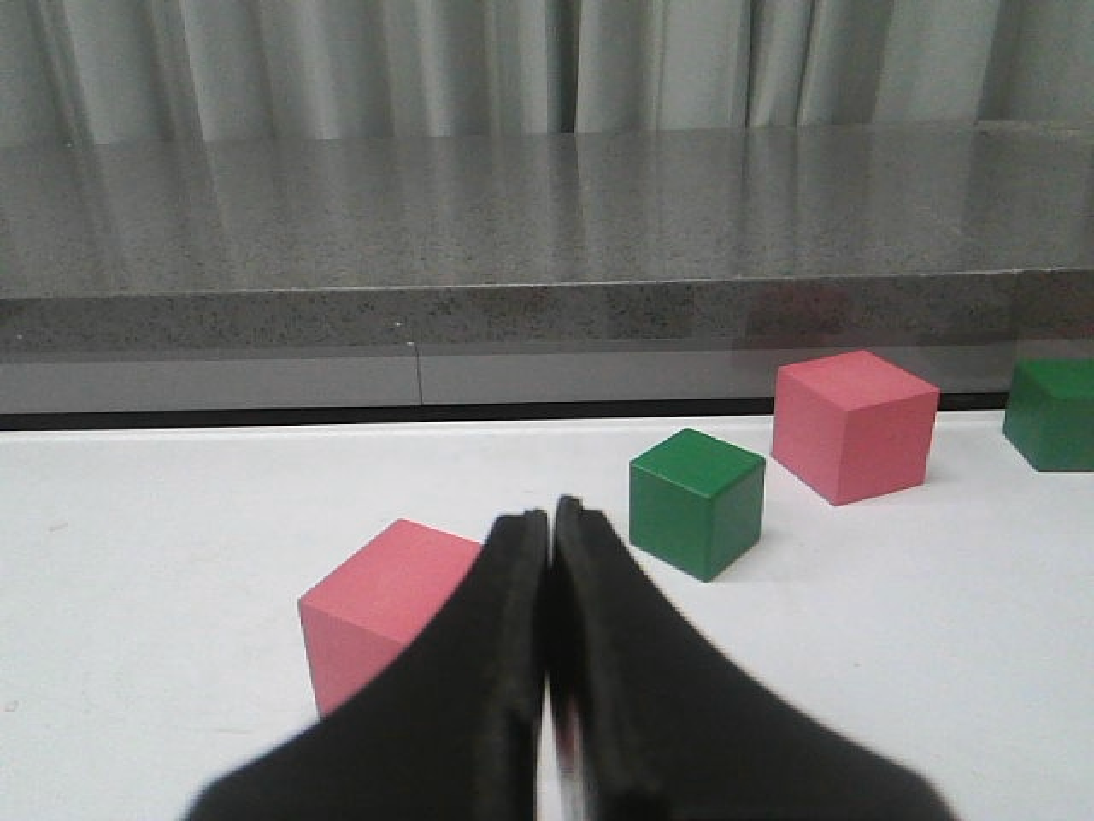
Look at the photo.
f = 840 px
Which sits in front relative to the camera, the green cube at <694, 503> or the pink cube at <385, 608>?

the pink cube

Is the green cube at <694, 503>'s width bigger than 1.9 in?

yes

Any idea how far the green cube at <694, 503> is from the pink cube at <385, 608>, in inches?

roughly 6.2 in

